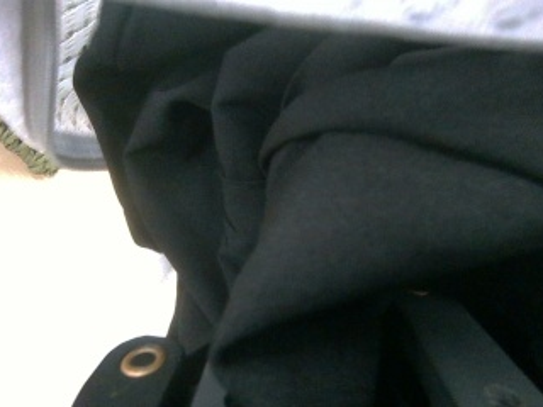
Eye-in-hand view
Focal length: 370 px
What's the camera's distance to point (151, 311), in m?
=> Maybe 0.169 m.
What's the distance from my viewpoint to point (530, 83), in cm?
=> 5.9 cm, roughly.
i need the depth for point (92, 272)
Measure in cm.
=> The camera is 18.5 cm from point (92, 272).
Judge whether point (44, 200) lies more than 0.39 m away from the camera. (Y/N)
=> N
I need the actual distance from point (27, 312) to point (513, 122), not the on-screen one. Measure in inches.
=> Around 8.3 in.
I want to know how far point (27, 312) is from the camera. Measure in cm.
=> 18.1 cm from the camera.
